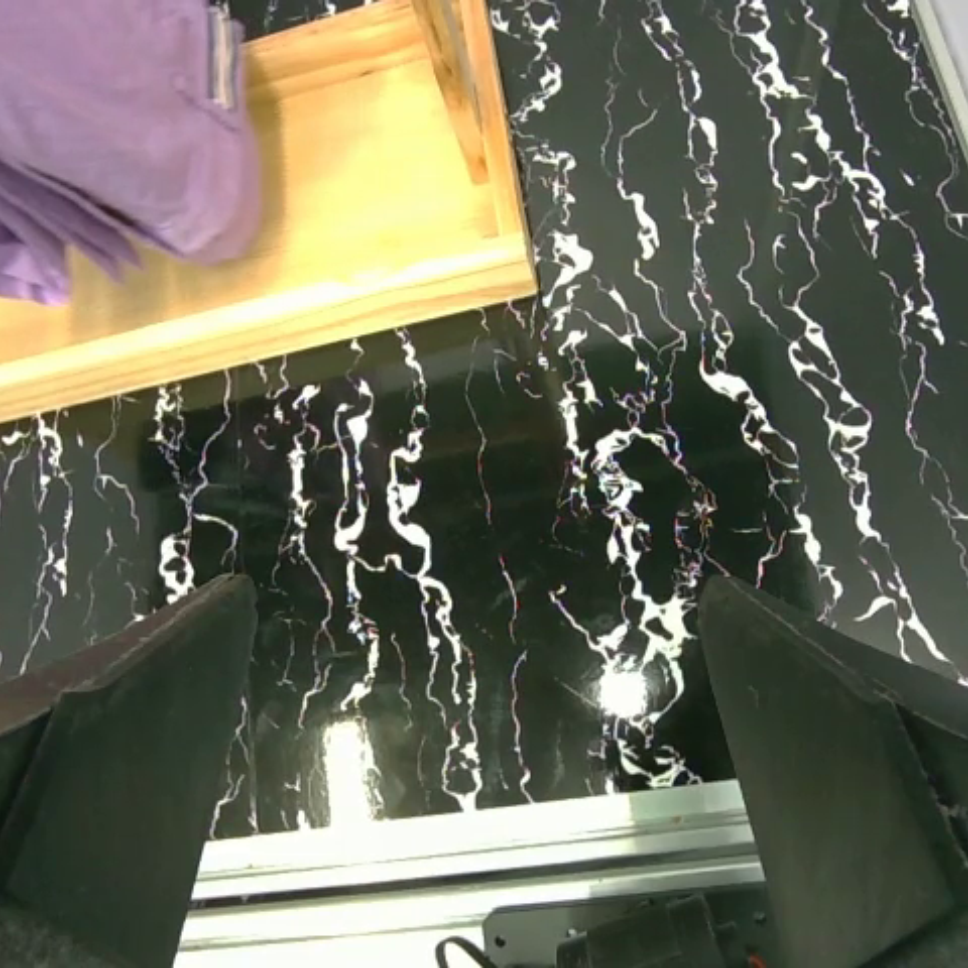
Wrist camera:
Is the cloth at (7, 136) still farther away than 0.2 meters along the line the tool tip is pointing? Yes.
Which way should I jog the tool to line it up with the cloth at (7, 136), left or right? Left.
